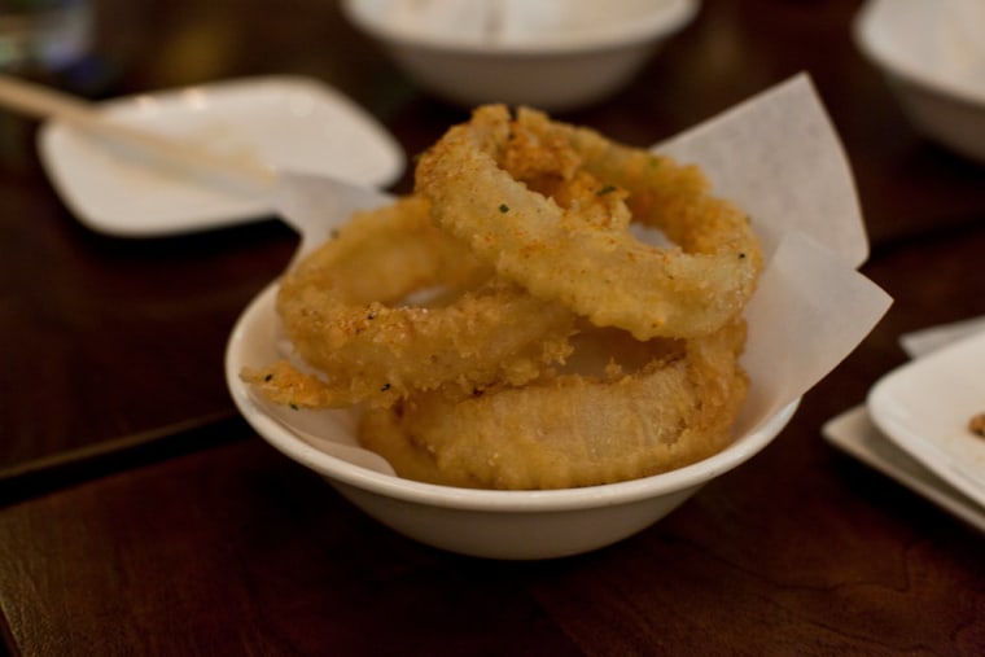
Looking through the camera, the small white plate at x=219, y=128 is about sixty-seven centimetres away.
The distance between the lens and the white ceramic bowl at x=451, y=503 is thirty-four centimetres.
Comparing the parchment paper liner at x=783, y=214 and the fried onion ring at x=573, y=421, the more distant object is the parchment paper liner.
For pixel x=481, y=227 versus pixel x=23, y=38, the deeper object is pixel x=23, y=38.
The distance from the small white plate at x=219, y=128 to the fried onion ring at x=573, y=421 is thirty-five centimetres.
